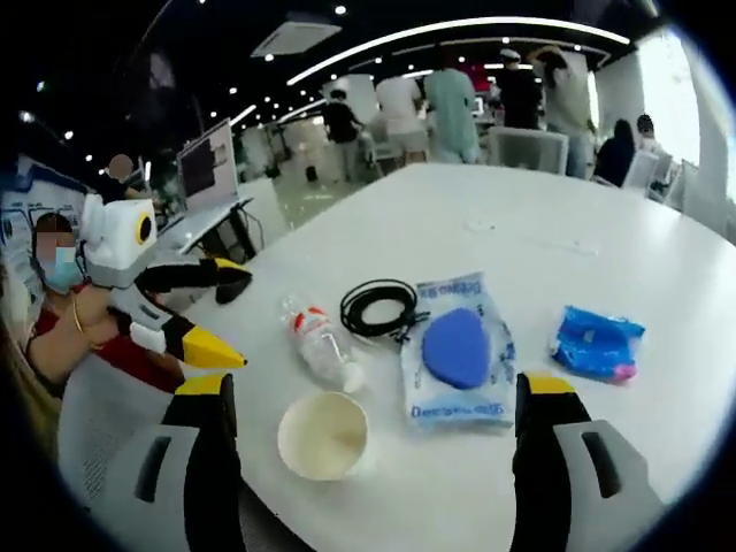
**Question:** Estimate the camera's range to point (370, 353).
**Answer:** 0.29 m

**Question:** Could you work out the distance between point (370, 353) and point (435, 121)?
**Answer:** 2.05 m

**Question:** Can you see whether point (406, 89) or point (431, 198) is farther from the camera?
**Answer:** point (406, 89)

